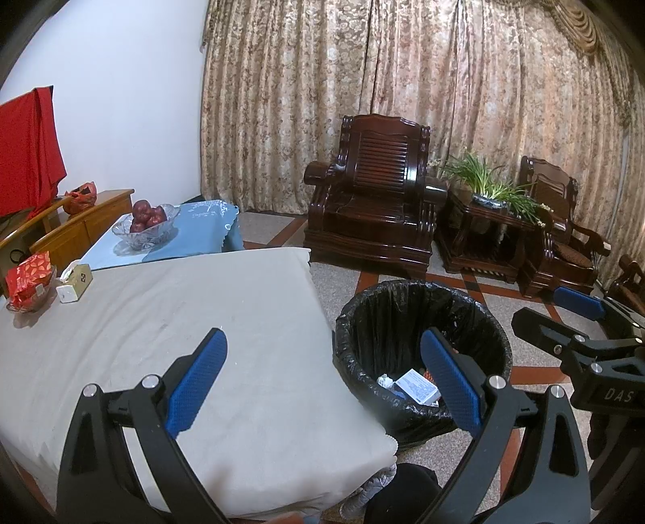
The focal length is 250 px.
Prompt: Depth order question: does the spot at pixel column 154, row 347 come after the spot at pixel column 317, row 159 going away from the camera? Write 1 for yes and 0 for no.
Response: 0

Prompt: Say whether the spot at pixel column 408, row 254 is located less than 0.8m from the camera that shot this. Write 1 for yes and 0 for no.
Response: 0

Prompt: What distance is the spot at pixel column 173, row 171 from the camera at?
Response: The distance between the camera and the spot at pixel column 173, row 171 comes out to 1.96m.

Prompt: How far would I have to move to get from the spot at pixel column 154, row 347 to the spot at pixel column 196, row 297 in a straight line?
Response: The vector from the spot at pixel column 154, row 347 to the spot at pixel column 196, row 297 has a length of 0.16m.

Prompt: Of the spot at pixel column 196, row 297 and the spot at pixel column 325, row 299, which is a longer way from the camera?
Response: In terms of distance to the camera, between the spot at pixel column 196, row 297 and the spot at pixel column 325, row 299 the larger belongs to the spot at pixel column 325, row 299.

